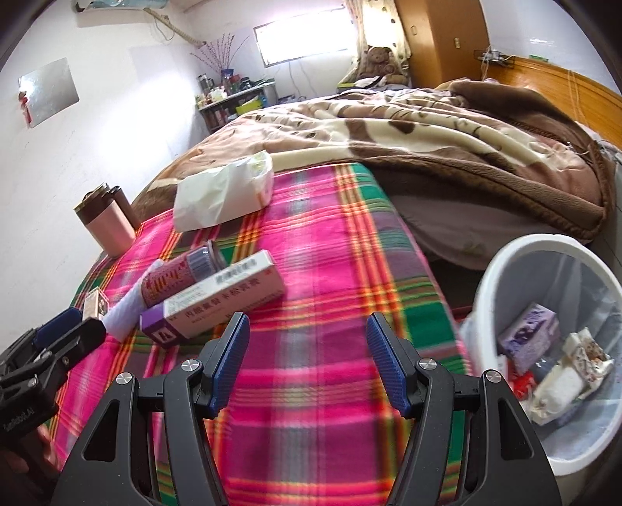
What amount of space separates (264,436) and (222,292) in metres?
0.111

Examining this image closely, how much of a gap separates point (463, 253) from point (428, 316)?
14.03 inches

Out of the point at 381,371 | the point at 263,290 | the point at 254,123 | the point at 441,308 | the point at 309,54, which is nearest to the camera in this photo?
the point at 381,371

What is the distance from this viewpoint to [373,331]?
0.351ft

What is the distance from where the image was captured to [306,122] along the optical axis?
808 millimetres

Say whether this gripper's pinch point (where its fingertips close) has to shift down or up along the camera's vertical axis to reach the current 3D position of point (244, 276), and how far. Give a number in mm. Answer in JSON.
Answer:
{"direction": "up", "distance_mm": 23}

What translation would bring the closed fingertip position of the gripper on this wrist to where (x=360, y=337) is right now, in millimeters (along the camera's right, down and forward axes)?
(38, 19, 30)

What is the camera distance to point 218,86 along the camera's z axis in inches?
76.06

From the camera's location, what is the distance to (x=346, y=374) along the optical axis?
0.471 feet

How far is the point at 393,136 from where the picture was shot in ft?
1.789

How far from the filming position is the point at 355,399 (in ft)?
0.426

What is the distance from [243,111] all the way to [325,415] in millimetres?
2414

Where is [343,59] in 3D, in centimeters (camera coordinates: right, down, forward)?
(39.4, -202.8, 180.4)

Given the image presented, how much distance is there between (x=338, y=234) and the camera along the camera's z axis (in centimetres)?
24.0

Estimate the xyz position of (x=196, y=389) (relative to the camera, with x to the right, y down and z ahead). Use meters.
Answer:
(-0.037, 0.045, 0.067)

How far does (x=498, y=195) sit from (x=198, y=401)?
20.15 inches

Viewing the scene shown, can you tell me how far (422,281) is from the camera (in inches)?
6.99

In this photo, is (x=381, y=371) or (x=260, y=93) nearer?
(x=381, y=371)

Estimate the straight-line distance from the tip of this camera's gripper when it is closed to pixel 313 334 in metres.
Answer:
0.046

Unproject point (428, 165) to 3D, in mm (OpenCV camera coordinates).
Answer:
(215, -162, 357)

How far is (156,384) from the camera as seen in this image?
0.215 feet

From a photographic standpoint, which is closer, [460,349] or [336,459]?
[336,459]

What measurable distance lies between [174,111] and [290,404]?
226.1 cm

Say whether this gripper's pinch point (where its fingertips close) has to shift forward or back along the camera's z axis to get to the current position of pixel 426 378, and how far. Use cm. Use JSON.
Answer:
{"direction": "back", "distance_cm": 6.1}

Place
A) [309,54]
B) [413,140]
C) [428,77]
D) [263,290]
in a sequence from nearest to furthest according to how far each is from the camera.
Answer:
[263,290] → [413,140] → [428,77] → [309,54]

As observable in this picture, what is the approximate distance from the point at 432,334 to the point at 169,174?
81.7cm

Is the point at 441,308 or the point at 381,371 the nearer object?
the point at 381,371
